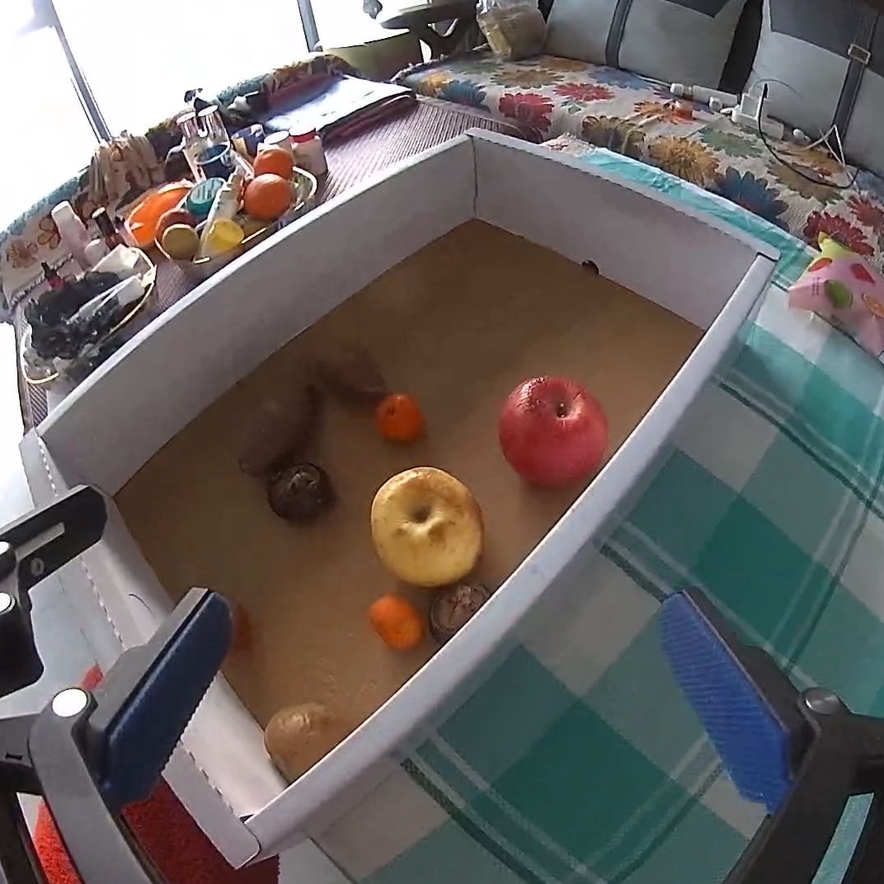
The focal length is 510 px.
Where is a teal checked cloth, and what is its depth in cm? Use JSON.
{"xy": [574, 811], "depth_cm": 22.0}
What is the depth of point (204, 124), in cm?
66.6
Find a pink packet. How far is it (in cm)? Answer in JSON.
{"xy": [844, 289], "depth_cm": 34.9}
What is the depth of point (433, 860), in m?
0.212
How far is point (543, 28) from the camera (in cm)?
104.4
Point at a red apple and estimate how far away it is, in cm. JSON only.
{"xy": [551, 424], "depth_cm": 28.6}
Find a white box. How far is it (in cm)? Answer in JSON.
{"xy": [656, 245], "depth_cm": 36.6}
